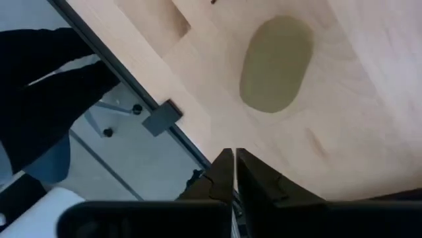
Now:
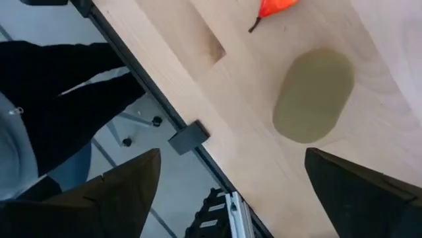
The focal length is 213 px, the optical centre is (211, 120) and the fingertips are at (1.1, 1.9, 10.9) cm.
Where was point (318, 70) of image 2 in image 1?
[277, 37]
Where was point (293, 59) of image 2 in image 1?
[256, 29]
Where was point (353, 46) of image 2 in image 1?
[312, 12]
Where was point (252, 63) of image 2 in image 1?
[217, 36]
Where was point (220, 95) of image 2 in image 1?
[189, 72]
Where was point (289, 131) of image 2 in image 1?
[255, 102]
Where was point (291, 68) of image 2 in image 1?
[253, 38]
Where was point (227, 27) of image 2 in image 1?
[190, 1]
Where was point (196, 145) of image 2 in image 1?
[169, 124]
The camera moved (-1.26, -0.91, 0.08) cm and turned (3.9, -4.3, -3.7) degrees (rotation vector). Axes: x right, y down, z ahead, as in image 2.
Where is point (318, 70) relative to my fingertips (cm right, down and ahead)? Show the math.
Match in image 1: (277, 37)
Lens distortion: small
With the camera's turn undone = (277, 37) rotated by (-3.9, 4.3, 3.7) degrees = (298, 56)
Shift in x = 298 - 318 = -20 px
Pixels from centre = 298 - 211 = 87 px
Depth = (focal length × move right - pixels from centre × move ahead) / shift = (213 × (-1.26) - 87 × 0.08) / (-20) = (-268.38 - 6.96) / (-20) = -275.34 / (-20) = 13.8 cm
Right of the camera = (x - centre x) × depth / focal length = (318 - 211) × 13.8 / 213 = 6.9 cm
Down from the camera = (y - centre y) × depth / focal length = (70 - 120) × 13.8 / 213 = -3.2 cm
From the fingertips = (right, down, depth) - fingertips = (6.9, -3.2, 13.8) - (1.1, 1.9, 10.9) = (5.8, -5.1, 2.9) cm
Between the fingers? no
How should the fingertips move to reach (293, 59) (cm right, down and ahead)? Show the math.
Match in image 1: (256, 29)
Lens distortion: small
With the camera's turn undone = (256, 29) rotated by (-3.9, 4.3, 3.7) degrees = (277, 48)
Shift in x = 277 - 293 = -16 px
Pixels from centre = 277 - 211 = 66 px
Depth = (focal length × move right - pixels from centre × move ahead) / shift = (213 × (-1.26) - 66 × 0.08) / (-16) = (-268.38 - 5.28) / (-16) = -273.66 / (-16) = 17.1 cm
Right of the camera = (x - centre x) × depth / focal length = (293 - 211) × 17.1 / 213 = 6.6 cm
Down from the camera = (y - centre y) × depth / focal length = (59 - 120) × 17.1 / 213 = -4.9 cm
From the fingertips = (right, down, depth) - fingertips = (6.6, -4.9, 17.1) - (1.1, 1.9, 10.9) = (5.5, -6.8, 6.2) cm
Between the fingers? no
